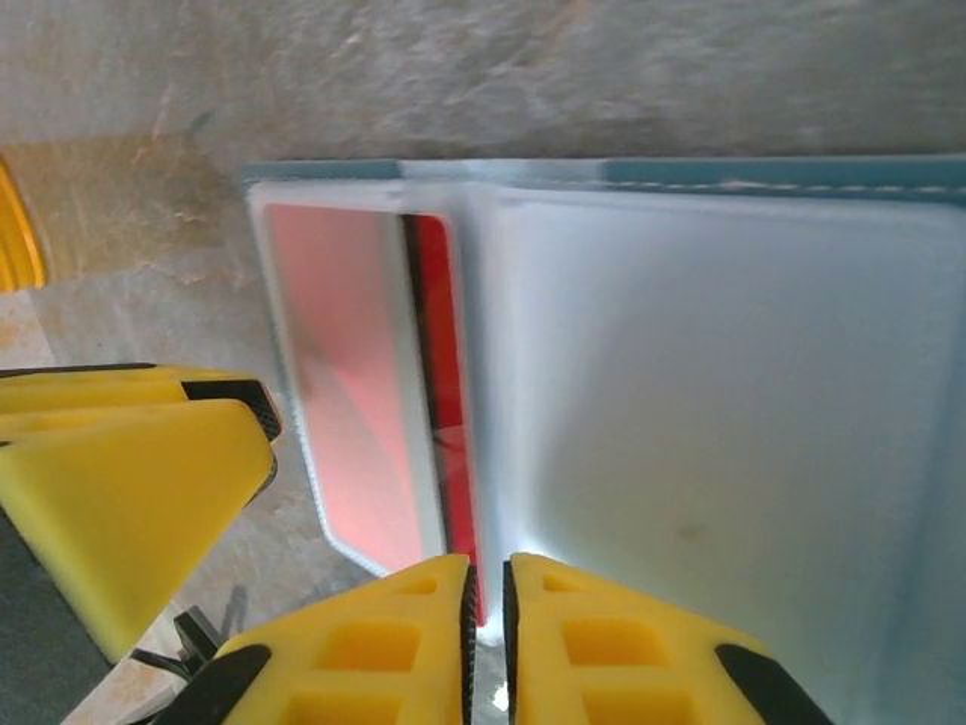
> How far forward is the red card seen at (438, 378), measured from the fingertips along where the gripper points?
28 mm
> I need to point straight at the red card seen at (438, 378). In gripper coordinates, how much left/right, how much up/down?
10 mm left and 21 mm up
